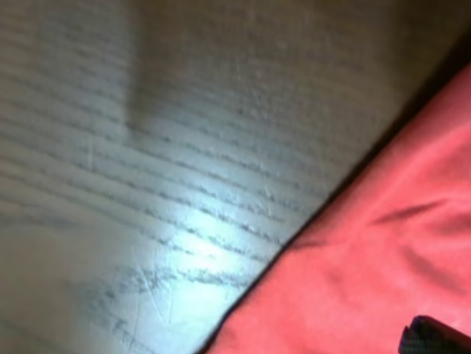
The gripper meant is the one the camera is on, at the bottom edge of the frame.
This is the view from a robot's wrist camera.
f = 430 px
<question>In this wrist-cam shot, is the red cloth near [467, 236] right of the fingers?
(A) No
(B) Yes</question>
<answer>(B) Yes</answer>
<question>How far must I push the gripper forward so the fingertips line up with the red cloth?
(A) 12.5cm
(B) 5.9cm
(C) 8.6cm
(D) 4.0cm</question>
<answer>(B) 5.9cm</answer>
